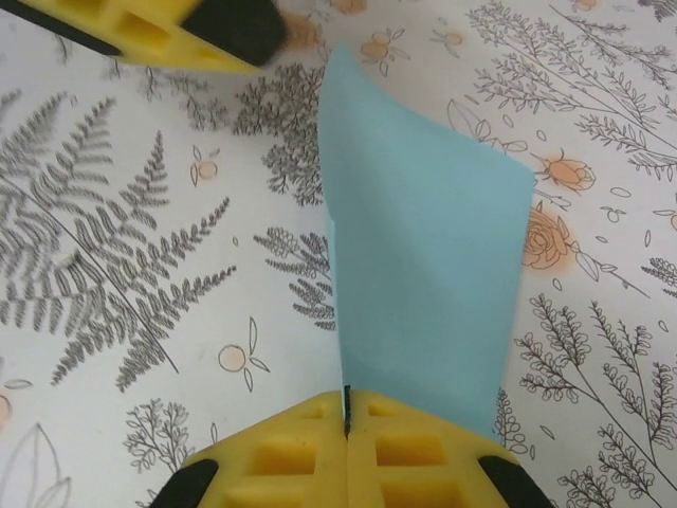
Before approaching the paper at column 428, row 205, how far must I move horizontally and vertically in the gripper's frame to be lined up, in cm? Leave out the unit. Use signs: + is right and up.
(3.2, 2.3)
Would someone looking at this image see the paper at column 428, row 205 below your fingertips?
Nope
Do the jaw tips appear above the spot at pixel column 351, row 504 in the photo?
Yep
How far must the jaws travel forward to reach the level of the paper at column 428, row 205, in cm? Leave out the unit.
7.6
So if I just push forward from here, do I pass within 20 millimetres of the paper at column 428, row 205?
Nope
